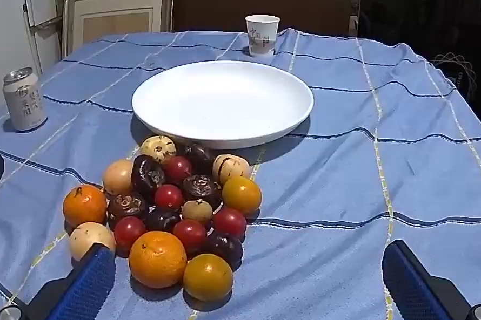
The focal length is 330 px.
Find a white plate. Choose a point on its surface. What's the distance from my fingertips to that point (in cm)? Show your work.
Where the fingertips would meet: pixel (253, 243), depth ≈ 12.9 cm
White plate: pixel (214, 103), depth ≈ 49.7 cm
Forward = object depth − fingertip depth = 49.7 − 12.9 = 36.8 cm
Right of the fingertips ≈ -5.6 cm
Down from the fingertips ≈ -10.8 cm
Total distance = √(forward² + right² + down²) = √(36.8² + (-5.6)² + (-10.8)²) = 38.8 cm
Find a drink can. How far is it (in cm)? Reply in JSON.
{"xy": [21, 92], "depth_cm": 41.1}
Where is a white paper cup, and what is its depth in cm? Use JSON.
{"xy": [262, 28], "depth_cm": 65.4}
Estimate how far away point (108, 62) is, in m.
0.672
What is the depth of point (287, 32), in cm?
83.0
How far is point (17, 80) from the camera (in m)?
0.403
